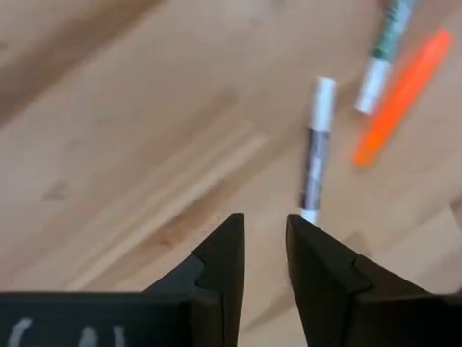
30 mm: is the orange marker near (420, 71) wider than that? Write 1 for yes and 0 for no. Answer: 0
